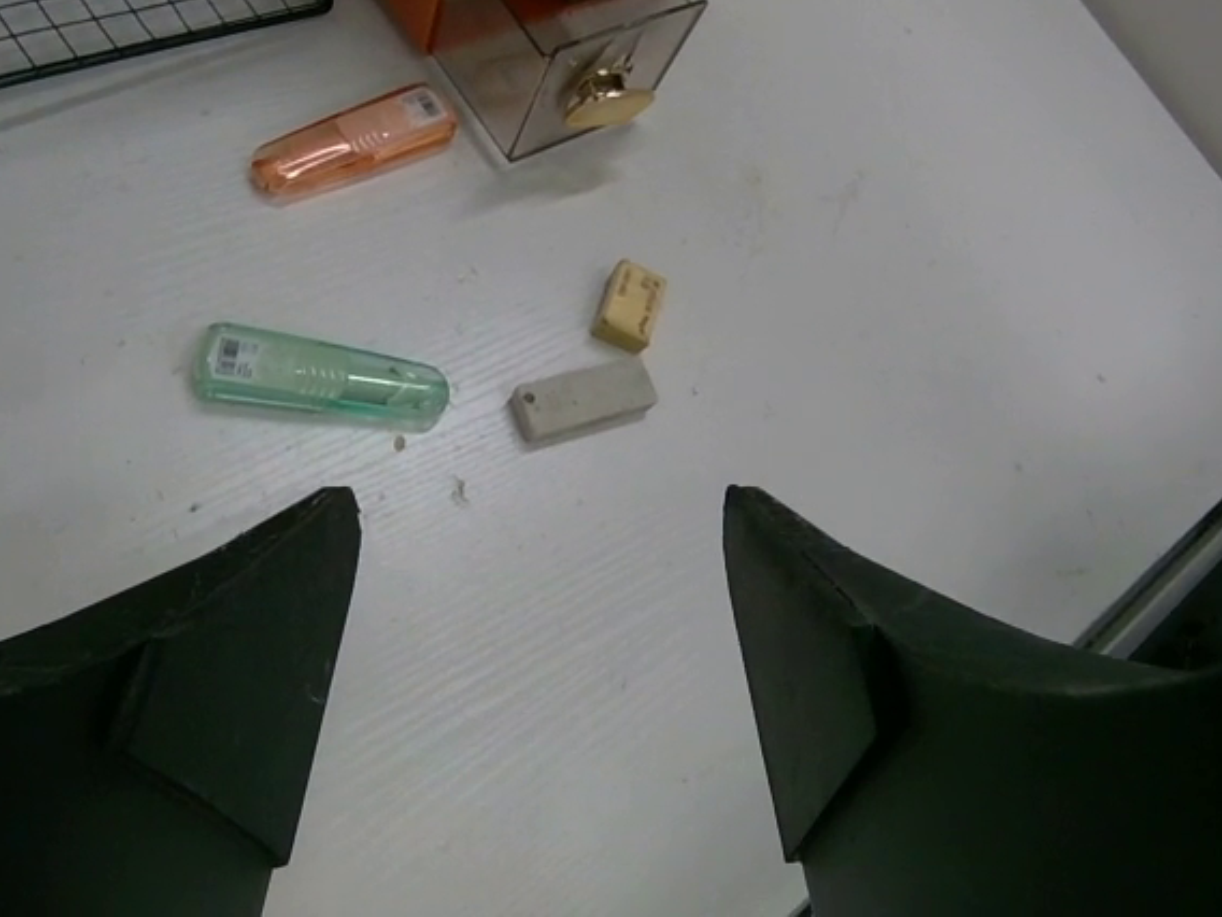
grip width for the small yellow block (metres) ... 0.023
